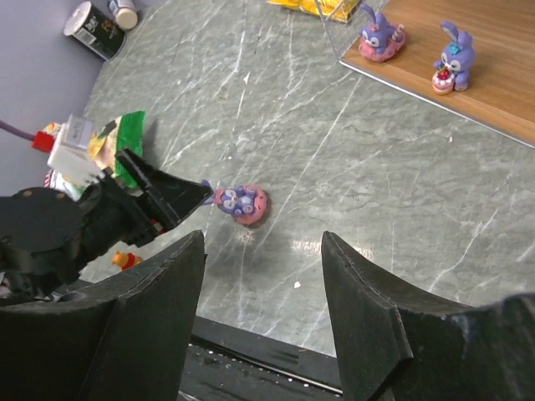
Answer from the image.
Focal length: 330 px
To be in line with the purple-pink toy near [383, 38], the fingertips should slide 0.146 metres to the right.
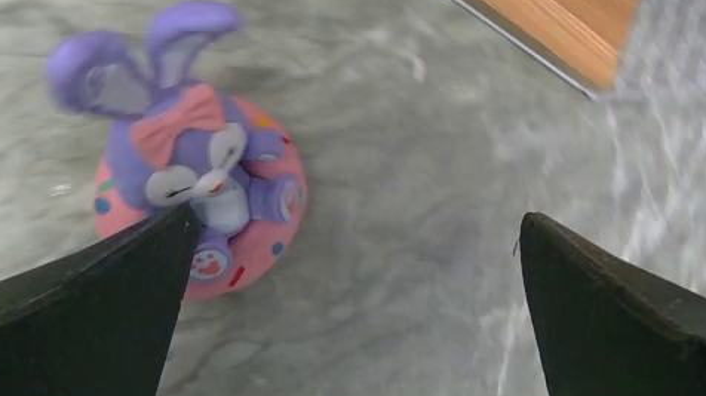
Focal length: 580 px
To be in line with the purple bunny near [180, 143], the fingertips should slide 0.042 metres to the left.
